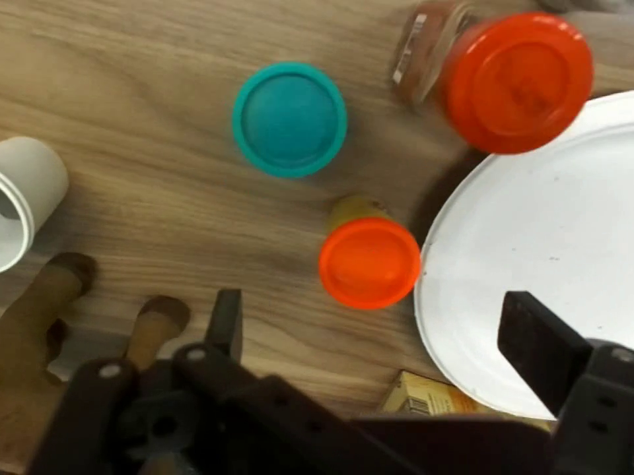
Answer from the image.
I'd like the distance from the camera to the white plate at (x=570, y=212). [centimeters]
29.2 cm.
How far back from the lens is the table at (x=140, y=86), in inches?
10.0 in.
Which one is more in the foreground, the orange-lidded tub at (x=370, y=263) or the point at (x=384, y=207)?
The orange-lidded tub at (x=370, y=263).
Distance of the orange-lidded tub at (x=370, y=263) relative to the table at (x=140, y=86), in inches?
6.1 in.
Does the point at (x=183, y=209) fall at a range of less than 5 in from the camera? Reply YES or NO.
NO.
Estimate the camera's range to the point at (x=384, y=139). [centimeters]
27.1 cm.
